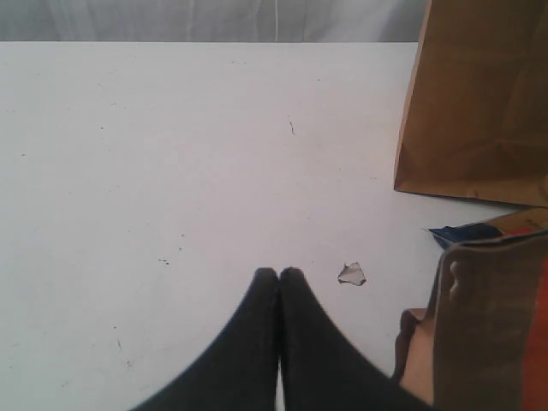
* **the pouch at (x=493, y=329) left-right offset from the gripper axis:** right by 7.2 cm
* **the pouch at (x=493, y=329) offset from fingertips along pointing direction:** 1.6 cm
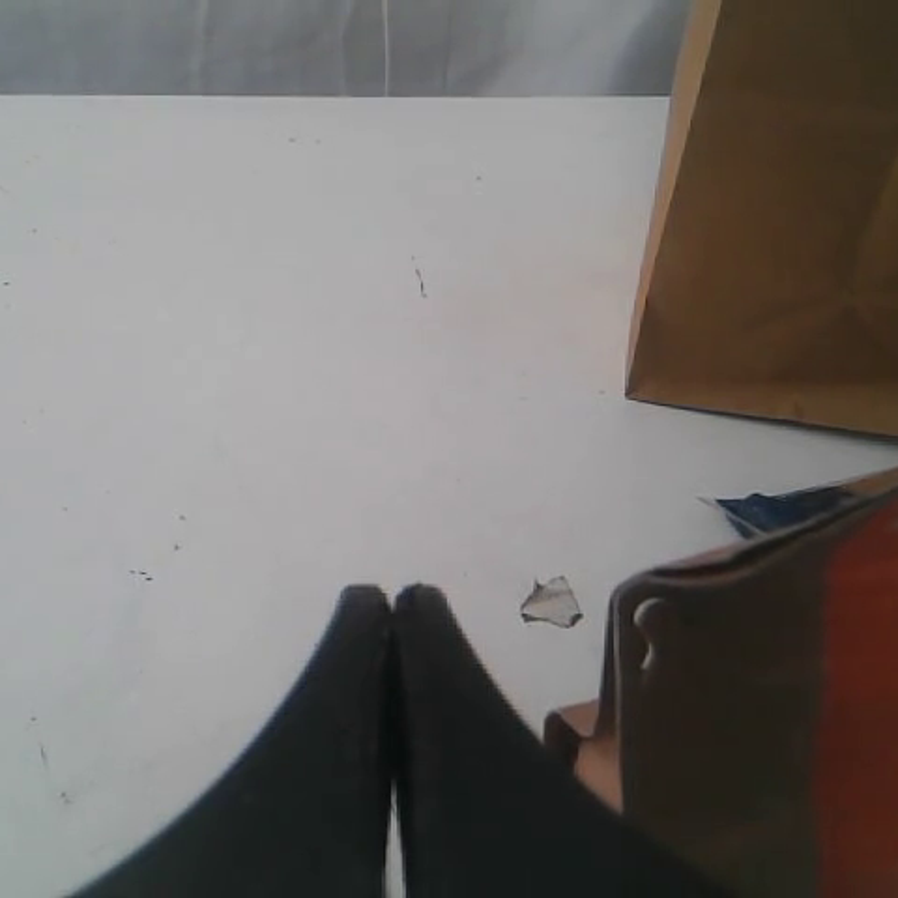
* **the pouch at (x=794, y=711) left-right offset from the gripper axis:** right by 6.0 cm
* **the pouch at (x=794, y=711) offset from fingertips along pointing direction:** 1.2 cm
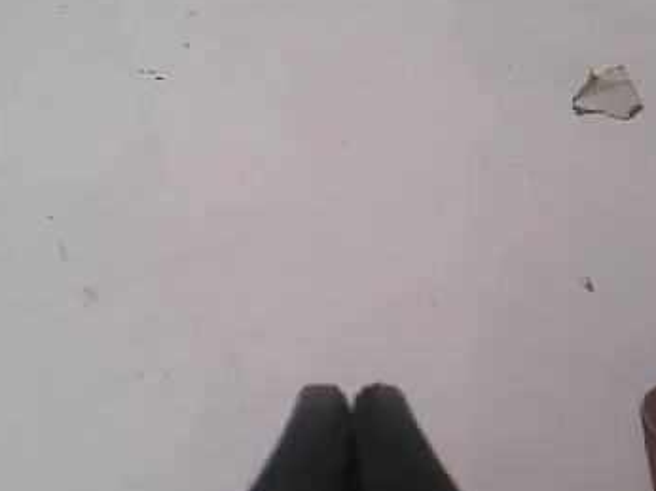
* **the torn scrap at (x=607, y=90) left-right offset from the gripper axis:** right by 8.3 cm
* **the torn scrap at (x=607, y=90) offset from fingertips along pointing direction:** 18.6 cm
